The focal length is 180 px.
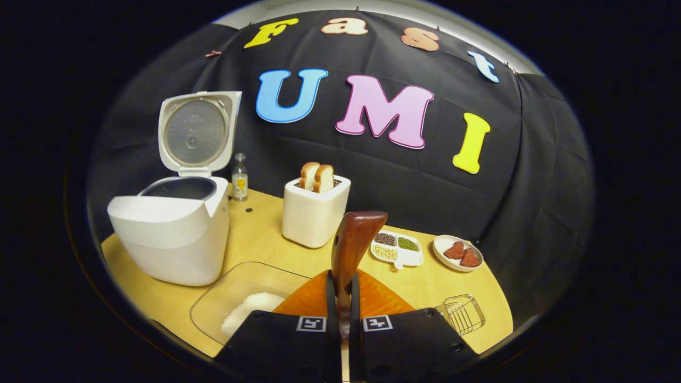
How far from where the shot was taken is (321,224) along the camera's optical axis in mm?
405

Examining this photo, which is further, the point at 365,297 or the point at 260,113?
the point at 260,113

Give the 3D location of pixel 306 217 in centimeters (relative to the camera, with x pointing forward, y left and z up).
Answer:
(39.3, 8.0, -5.7)

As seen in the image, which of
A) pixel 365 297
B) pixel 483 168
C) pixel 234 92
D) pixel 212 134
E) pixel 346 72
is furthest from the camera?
pixel 483 168

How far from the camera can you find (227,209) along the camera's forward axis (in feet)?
1.20

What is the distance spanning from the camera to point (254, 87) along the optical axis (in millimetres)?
567

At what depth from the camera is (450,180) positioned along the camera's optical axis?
637 millimetres

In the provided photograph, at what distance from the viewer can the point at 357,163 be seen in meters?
0.67

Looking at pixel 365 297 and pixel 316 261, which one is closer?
pixel 365 297

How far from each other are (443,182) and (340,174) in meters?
0.45

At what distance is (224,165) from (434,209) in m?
0.81

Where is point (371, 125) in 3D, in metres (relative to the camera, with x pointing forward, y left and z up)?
(0.608, -0.116, 0.311)

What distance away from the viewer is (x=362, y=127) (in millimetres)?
616

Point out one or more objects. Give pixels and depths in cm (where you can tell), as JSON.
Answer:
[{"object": "wooden table", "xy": [266, 234], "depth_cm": 43.8}, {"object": "small bottle", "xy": [239, 184], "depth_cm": 54.5}, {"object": "wire chopstick holder", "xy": [462, 313]}, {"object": "wooden spoon", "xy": [354, 242], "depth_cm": 10.4}, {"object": "clear rice container", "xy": [245, 306]}, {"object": "rice cooker", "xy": [175, 234]}]

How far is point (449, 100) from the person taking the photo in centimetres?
51.2

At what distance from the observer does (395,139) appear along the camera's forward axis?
0.61 meters

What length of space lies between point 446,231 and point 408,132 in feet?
1.83

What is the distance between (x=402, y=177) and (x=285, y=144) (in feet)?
1.67
